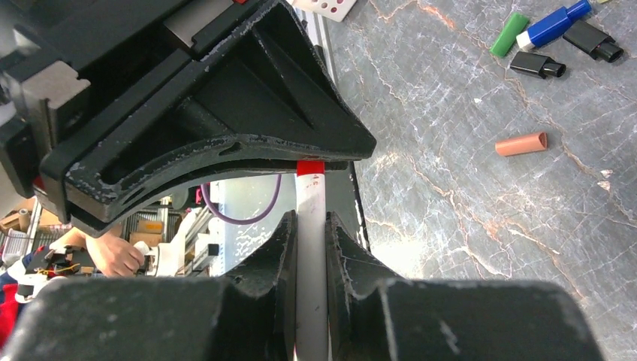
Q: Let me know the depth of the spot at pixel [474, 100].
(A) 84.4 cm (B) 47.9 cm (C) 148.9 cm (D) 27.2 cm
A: D
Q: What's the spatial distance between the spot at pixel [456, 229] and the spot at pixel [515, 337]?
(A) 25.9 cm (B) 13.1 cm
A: A
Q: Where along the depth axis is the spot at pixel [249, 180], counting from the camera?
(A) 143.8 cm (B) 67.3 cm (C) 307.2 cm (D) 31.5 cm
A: B
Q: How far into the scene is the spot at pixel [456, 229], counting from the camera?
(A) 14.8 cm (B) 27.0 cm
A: B
